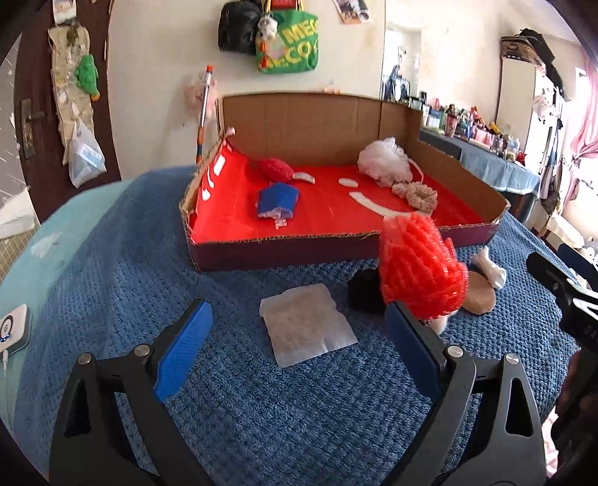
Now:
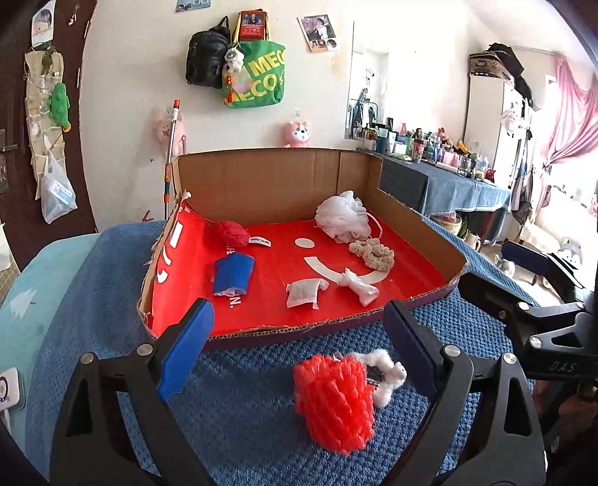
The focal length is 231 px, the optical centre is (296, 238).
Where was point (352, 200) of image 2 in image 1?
[394, 146]
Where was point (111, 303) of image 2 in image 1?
[143, 229]
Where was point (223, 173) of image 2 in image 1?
[268, 113]
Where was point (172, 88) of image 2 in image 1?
[204, 55]
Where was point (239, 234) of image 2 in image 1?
[283, 167]
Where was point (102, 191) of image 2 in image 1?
[132, 156]
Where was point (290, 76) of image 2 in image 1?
[324, 45]
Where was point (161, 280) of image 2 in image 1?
[204, 198]
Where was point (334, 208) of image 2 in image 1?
[377, 150]
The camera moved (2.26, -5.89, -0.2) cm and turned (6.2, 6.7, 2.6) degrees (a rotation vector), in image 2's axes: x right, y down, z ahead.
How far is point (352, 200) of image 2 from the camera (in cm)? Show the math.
Match in image 1: (394, 146)
Lens distortion: too large to triangulate
Depth ≈ 37.0 cm
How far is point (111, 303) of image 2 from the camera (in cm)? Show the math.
Match in image 1: (143, 229)
Lens distortion: too large to triangulate
Depth ≈ 21.1 cm
